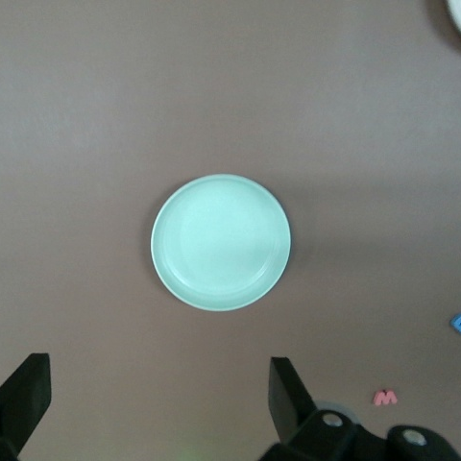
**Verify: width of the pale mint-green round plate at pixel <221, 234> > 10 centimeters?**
Yes.

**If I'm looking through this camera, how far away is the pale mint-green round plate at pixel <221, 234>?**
Approximately 0.550 meters.

